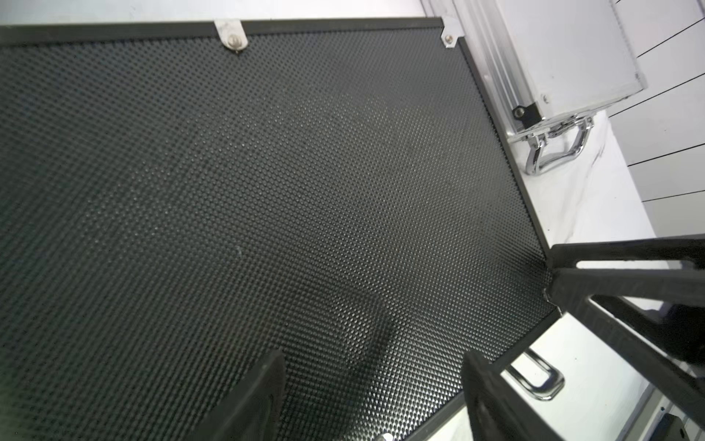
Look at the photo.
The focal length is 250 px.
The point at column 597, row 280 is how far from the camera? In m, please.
0.115 metres
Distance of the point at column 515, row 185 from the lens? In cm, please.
17.5 centimetres
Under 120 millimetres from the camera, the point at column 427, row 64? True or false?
false
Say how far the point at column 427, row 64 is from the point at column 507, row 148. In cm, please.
8.0 centimetres
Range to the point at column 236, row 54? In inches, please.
4.6 inches
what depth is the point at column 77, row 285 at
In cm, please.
8.5 centimetres
